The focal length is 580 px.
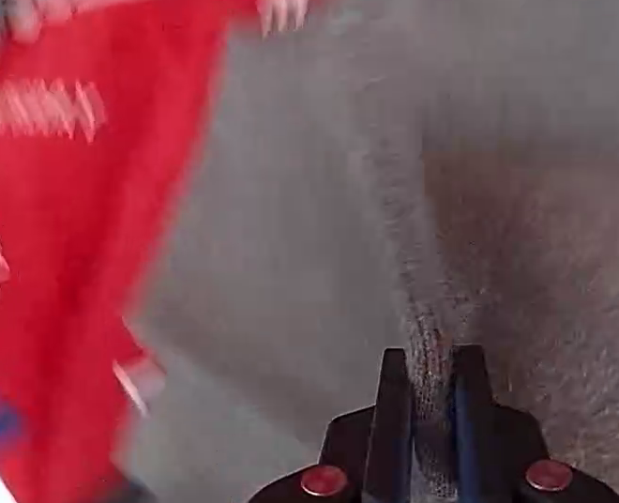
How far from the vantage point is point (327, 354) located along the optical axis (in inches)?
6.10

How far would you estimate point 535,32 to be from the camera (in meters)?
0.148

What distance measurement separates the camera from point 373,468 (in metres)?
0.078

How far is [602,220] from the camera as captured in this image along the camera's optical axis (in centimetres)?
12.4

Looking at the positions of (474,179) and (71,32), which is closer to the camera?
(474,179)

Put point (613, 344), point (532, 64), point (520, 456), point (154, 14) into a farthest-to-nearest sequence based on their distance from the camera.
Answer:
1. point (154, 14)
2. point (532, 64)
3. point (613, 344)
4. point (520, 456)

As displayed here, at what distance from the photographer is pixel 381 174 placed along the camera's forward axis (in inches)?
6.48

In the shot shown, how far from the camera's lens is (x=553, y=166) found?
13.5 cm

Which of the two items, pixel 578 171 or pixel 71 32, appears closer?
pixel 578 171

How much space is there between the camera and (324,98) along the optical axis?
188 millimetres

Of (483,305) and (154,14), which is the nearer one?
(483,305)

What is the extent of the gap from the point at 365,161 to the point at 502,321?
65 millimetres

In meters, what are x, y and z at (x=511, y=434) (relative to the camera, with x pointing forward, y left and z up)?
(0.082, -0.030, -0.029)

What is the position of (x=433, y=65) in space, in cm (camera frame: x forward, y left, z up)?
(16.6, -3.7, 5.6)

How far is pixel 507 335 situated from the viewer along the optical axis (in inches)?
5.02

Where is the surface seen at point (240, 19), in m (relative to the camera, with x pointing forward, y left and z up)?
(0.255, 0.036, 0.107)

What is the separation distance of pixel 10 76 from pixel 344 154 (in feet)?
1.457

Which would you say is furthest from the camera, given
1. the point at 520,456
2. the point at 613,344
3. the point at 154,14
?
the point at 154,14

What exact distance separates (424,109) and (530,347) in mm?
77

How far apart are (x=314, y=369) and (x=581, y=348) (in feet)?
0.232

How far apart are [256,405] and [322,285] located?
0.130 feet

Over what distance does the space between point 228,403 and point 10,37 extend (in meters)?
0.527

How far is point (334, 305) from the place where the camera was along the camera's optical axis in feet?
0.521
